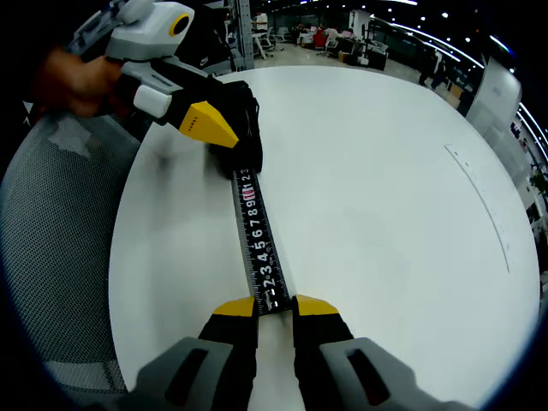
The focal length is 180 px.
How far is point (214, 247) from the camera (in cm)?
14.9
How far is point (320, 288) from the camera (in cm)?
12.9
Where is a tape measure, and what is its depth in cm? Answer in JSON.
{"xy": [263, 267], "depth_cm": 12.4}
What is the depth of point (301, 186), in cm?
18.0
